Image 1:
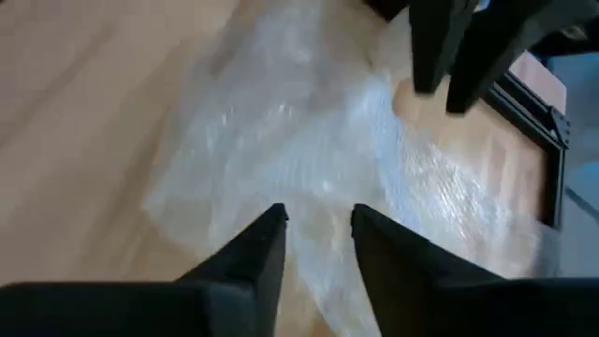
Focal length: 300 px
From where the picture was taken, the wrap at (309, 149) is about 33.6 cm away.
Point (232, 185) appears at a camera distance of 29.5 cm.
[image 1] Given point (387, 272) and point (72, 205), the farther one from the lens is point (72, 205).
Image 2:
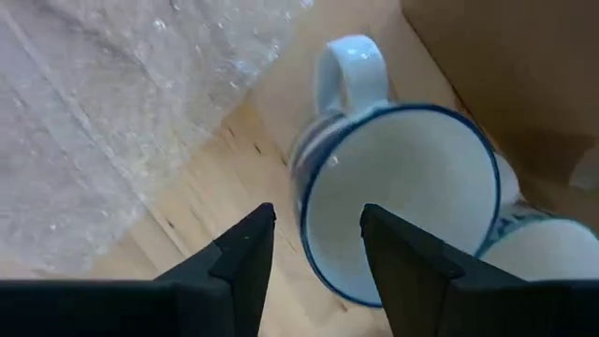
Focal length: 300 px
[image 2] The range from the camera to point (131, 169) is 19.7 cm.
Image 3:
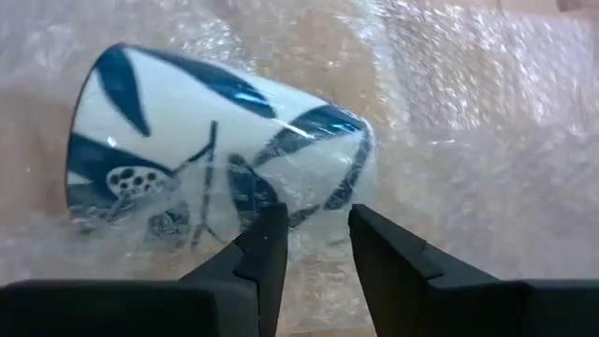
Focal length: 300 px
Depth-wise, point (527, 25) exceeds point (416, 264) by 14.3 cm.
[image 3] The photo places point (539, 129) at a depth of 20.3 cm.
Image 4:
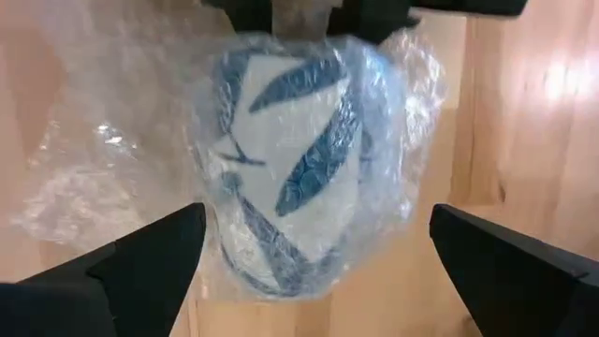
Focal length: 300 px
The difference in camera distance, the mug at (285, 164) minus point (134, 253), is 5.1 cm.
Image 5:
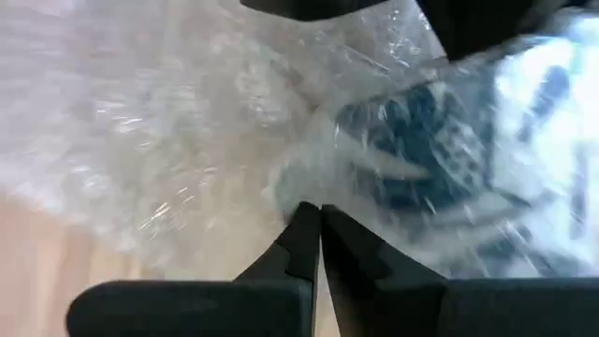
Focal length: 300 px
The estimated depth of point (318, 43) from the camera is 13.1 cm.
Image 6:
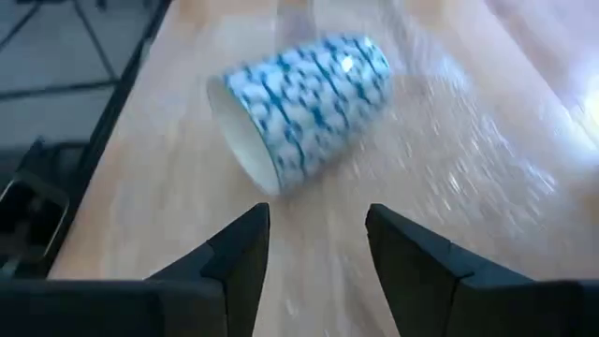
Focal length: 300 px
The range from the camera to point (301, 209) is 17.9 cm.
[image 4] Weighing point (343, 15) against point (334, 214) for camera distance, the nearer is point (334, 214).
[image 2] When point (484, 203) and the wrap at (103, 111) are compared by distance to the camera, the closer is point (484, 203).
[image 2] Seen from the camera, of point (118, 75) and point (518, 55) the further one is point (118, 75).
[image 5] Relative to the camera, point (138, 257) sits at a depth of 13.1 cm.
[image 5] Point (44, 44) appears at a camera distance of 11.5 cm.
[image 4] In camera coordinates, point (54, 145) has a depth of 15.9 cm.
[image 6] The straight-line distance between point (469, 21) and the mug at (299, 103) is 21.8 cm.
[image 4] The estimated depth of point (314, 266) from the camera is 13.0 cm.
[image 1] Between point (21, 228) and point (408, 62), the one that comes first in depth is point (21, 228).
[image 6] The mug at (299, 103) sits 15.5 cm from the camera.
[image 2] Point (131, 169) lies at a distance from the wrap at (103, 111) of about 3.9 cm.
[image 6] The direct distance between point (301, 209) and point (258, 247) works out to 9.7 cm.
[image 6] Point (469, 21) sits 27.3 cm from the camera.
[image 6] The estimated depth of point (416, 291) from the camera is 7.3 cm.
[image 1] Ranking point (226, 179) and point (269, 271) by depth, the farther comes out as point (226, 179).
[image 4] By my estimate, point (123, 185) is 16.8 cm from the camera.
